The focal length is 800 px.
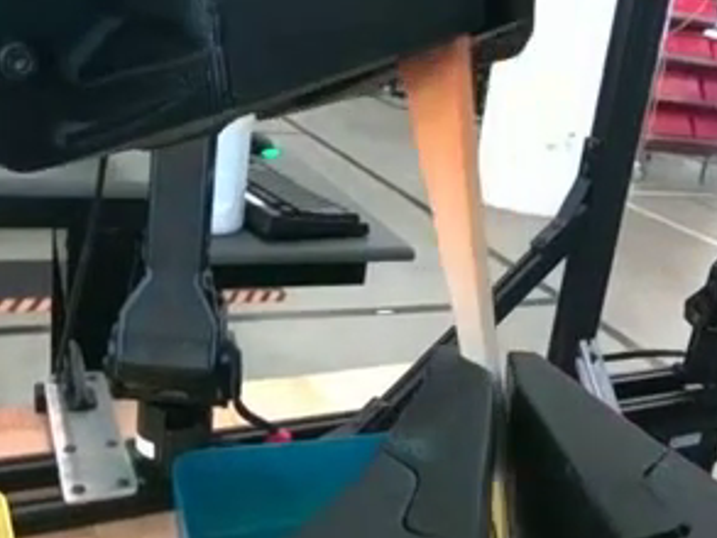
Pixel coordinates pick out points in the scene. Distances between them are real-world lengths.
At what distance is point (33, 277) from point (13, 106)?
10.442ft

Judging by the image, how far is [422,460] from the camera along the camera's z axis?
7.3 cm

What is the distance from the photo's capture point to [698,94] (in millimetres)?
4846

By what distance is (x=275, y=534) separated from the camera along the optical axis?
1.951ft

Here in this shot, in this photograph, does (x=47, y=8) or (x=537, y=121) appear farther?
(x=537, y=121)

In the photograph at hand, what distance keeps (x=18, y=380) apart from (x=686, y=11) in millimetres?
4305

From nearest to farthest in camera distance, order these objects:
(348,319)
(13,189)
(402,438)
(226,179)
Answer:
(402,438) < (13,189) < (226,179) < (348,319)

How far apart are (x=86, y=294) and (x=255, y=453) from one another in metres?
0.259

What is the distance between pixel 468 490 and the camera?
0.066 metres

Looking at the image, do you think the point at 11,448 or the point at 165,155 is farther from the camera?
the point at 11,448

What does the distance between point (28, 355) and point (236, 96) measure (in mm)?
2599

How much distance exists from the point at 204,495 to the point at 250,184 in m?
0.675

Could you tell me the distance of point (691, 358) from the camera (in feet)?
2.804

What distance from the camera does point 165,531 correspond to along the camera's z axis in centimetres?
58.8

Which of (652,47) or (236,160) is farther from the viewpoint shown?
(236,160)

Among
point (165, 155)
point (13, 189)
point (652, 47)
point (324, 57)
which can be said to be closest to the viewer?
point (324, 57)

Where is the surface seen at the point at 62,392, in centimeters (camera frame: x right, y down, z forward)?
(-25.5, 10.7, 71.3)

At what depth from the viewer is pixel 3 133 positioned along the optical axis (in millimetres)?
116

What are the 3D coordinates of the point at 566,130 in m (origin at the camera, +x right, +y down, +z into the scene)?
(1.102, -0.731, 4.091)

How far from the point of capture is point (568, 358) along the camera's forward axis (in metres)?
0.731

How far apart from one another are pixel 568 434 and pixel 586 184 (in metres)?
0.635

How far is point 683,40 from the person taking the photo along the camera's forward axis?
15.752ft

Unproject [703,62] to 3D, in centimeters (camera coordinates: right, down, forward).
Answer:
(217.7, -130.5, 478.4)
